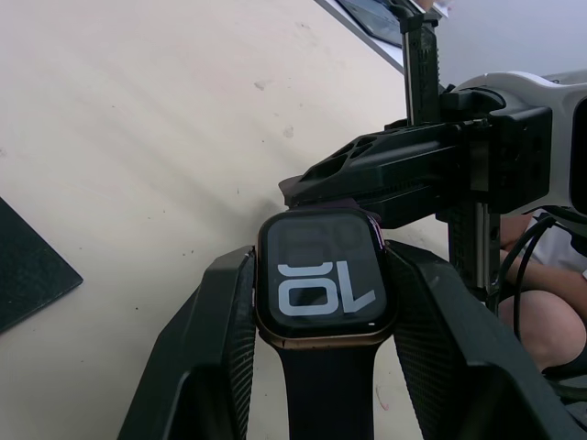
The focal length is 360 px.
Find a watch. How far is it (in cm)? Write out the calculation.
Position in the image: (325, 298)
Edge pixels: (257, 324), (392, 324)
Span in pixels = 392 - 257 = 135 px
Actual span ≈ 3.1 cm
Depth = focal length × actual span / span in pixels = 360 × 3.1 / 135 = 8.3 cm
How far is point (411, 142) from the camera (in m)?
0.12
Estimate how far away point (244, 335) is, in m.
0.07
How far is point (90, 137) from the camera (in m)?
0.20
